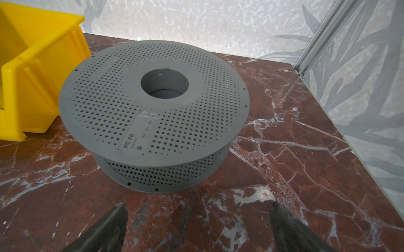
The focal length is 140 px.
Query: Compared with the jaws, is the grey spool at (109, 98) on the left or the right? Answer in a sentence.
Result: The side of the gripper that the grey spool at (109, 98) is on is the left.
Query: Distance the end effector must still advance to come level with the grey spool at (109, 98)? Answer in a sentence.
Result: The grey spool at (109, 98) lies ahead of the gripper tips, along the gripper axis, by 7.6 cm.
Query: Check the wrist cam and decide if the hand goes up or down to aim at the grey spool at (109, 98). Answer in a sentence.
Result: Judging by the wrist camera, the tool tip reaches alignment with the grey spool at (109, 98) by moving up.
